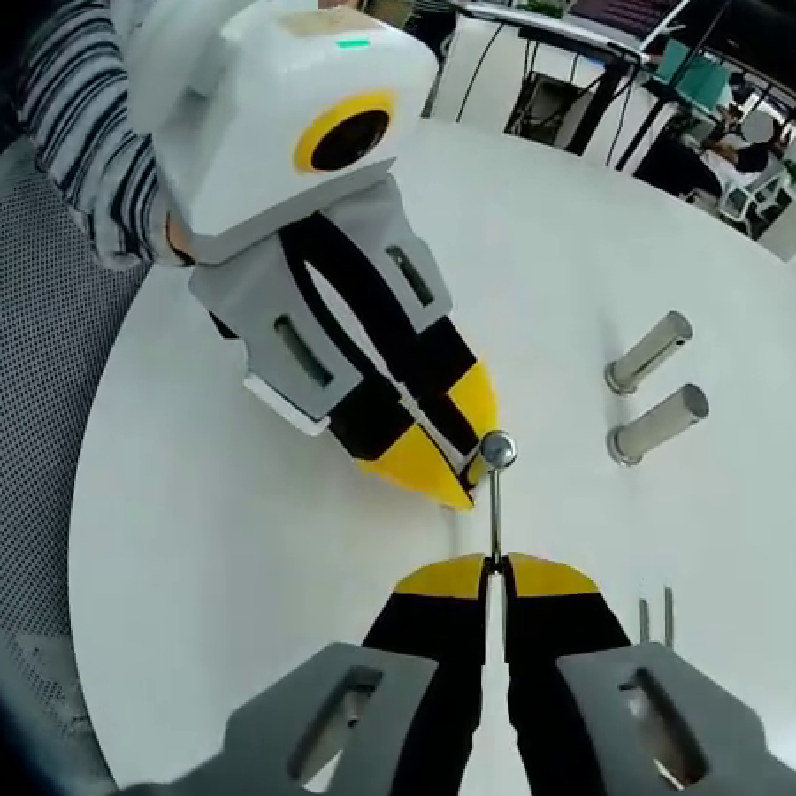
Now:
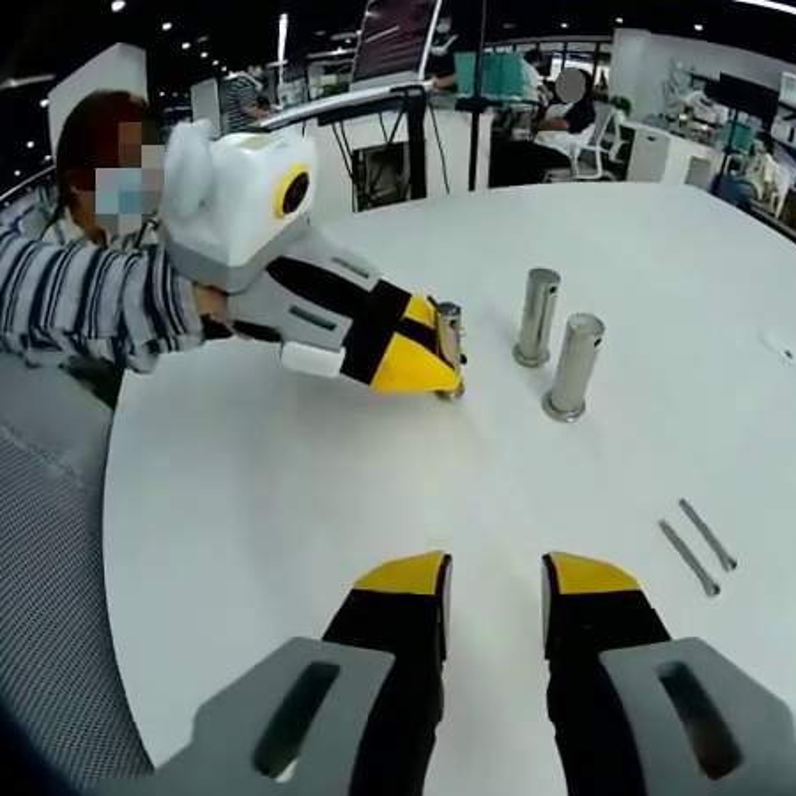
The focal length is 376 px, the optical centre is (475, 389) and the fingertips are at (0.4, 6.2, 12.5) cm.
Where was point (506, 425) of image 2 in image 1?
[564, 441]
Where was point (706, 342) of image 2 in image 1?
[763, 455]
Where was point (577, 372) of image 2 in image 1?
[658, 431]
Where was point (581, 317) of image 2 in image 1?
[694, 390]
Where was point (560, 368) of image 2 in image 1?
[645, 418]
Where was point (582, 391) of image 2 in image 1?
[649, 448]
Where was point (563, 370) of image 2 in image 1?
[647, 422]
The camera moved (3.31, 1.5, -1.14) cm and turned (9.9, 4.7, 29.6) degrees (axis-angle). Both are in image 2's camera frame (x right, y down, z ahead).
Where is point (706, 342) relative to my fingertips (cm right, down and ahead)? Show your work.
Match in image 1: (763, 455)
Lens distortion: too large to triangulate
Estimated depth ≈ 27.8 cm
Right of the camera ≈ 19.9 cm
Down from the camera ≈ -4.1 cm
From the fingertips = (right, down, depth) - fingertips = (19.9, -4.1, 27.8) - (0.4, 6.2, 12.5) = (19.5, -10.3, 15.3) cm
Between the fingers? no
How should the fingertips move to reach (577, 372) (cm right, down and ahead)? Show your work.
Match in image 1: (658, 431)
Lens distortion: too large to triangulate
Estimated depth ≈ 19.2 cm
Right of the camera ≈ 5.4 cm
Down from the camera ≈ -0.9 cm
From the fingertips = (right, down, depth) - fingertips = (5.4, -0.9, 19.2) - (0.4, 6.2, 12.5) = (5.0, -7.1, 6.7) cm
Between the fingers? no
